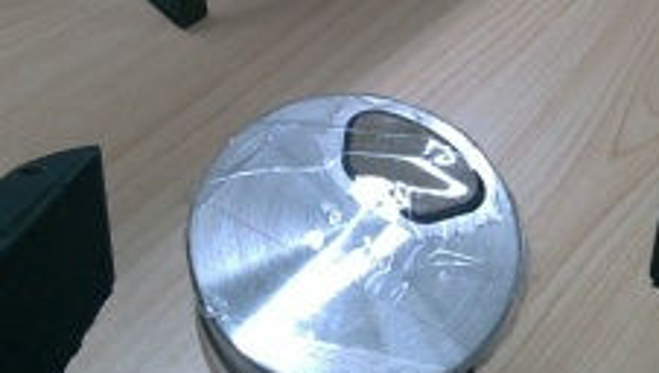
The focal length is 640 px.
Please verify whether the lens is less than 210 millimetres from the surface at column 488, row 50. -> no
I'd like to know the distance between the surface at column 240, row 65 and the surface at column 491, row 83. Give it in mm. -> about 142 millimetres
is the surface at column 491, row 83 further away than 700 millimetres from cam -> no
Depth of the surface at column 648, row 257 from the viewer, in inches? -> about 12.0 inches
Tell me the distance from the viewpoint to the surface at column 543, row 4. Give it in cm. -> about 39.6 centimetres
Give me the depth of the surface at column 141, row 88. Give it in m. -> about 0.336 metres
